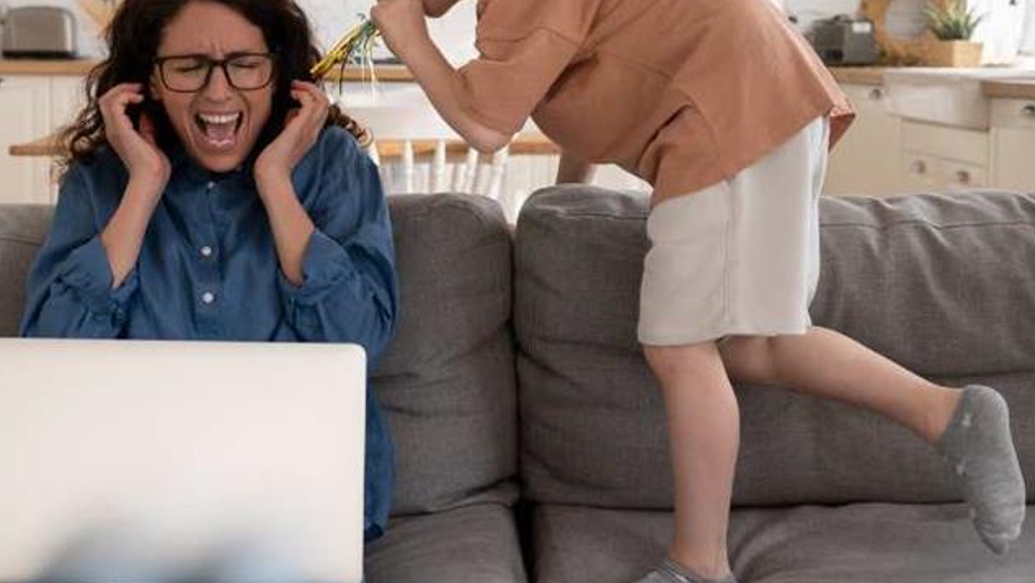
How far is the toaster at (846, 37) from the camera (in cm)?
639.1
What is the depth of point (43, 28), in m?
6.33
